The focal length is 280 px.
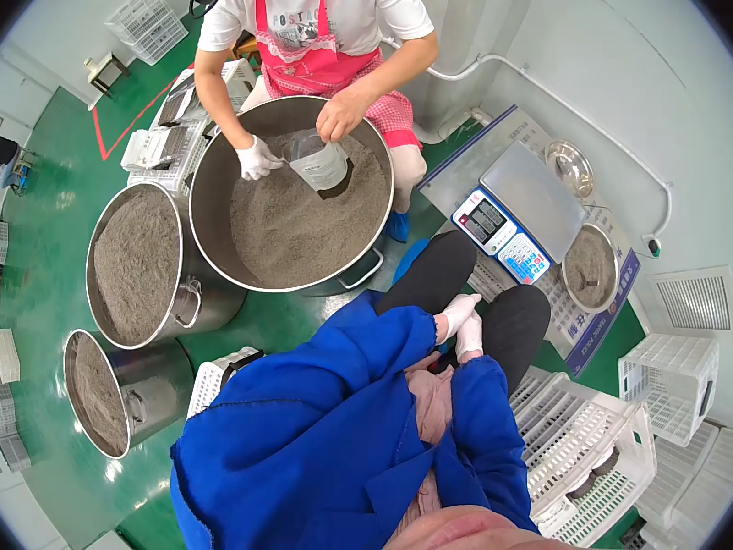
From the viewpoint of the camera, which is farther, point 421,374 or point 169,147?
point 169,147

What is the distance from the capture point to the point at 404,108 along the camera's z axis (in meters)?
0.669

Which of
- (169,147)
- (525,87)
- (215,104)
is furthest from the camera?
(525,87)

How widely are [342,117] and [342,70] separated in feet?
1.004

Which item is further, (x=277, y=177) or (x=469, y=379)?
(x=277, y=177)

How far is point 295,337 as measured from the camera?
1090 millimetres

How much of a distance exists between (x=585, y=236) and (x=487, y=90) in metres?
0.753

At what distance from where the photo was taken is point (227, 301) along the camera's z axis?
96.7cm

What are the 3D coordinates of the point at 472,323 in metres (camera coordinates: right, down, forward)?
(0.215, 0.098, 0.535)

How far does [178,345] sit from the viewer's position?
3.422 ft

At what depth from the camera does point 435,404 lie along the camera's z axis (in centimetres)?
43.2

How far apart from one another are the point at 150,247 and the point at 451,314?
76.9 cm

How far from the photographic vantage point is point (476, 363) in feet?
1.550

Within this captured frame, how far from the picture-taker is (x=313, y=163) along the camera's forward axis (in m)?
0.509

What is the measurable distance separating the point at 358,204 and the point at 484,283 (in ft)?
1.760

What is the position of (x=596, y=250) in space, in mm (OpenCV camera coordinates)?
(710, -80, 649)

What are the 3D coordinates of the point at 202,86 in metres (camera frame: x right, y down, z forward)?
(-0.391, -0.456, 0.476)

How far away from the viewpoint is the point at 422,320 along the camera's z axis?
0.481 metres

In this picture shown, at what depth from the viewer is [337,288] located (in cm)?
107.4

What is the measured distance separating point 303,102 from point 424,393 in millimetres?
700

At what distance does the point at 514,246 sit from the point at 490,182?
0.177 m

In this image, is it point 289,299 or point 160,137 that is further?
point 289,299

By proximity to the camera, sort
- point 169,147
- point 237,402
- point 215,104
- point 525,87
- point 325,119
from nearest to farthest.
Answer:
point 237,402
point 325,119
point 215,104
point 169,147
point 525,87
